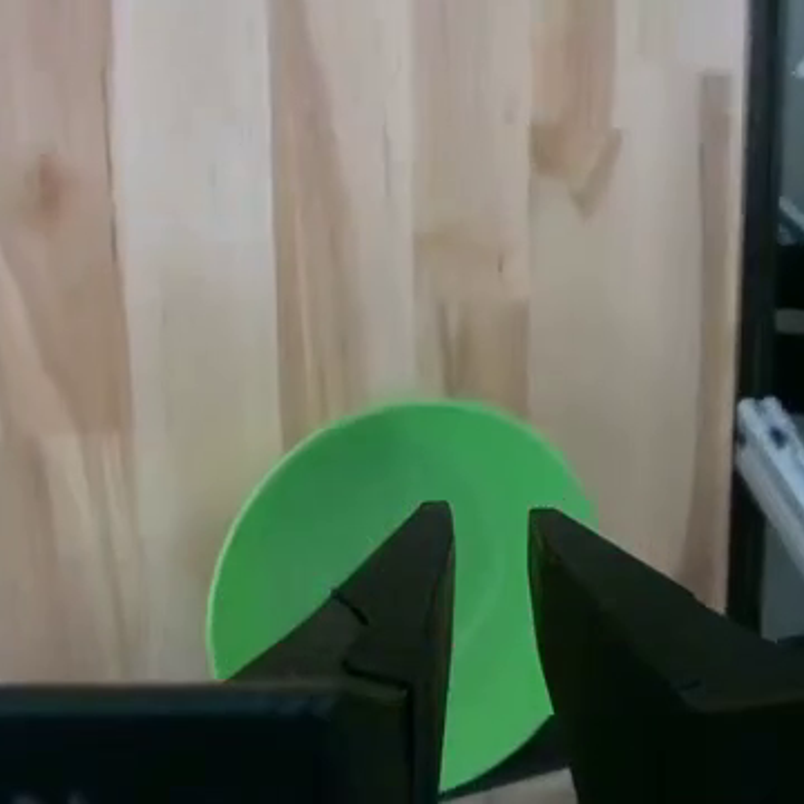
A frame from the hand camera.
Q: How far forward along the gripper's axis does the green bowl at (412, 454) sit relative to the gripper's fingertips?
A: Close to 118 millimeters.
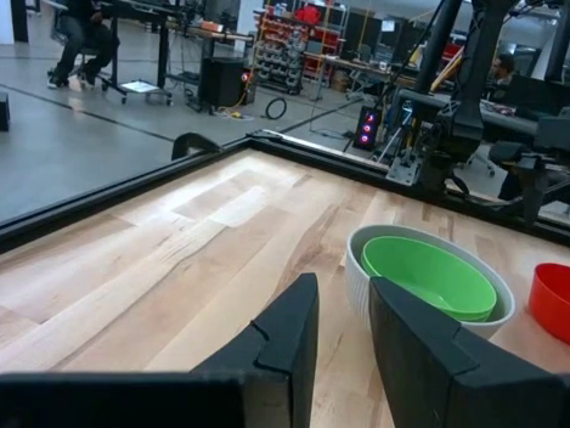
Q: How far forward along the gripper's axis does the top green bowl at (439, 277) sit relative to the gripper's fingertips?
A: Close to 269 millimeters.
